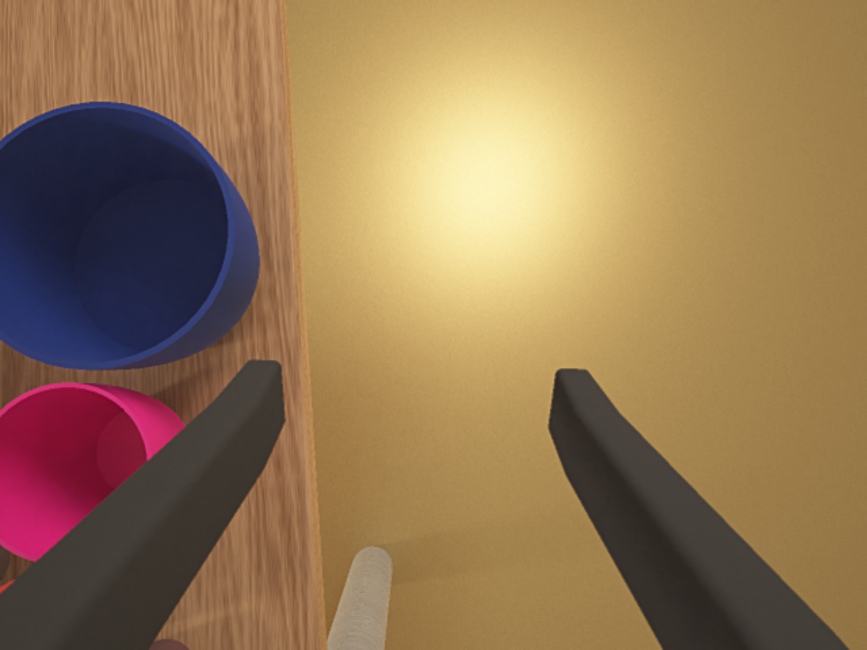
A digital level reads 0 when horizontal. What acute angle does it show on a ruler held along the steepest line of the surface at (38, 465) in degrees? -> 82 degrees
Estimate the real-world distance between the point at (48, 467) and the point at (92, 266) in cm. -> 13.0 centimeters
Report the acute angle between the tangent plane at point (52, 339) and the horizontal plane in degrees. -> 86 degrees
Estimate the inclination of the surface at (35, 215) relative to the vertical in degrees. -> 6 degrees
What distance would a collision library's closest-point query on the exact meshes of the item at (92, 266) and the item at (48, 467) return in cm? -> 0.7 centimeters
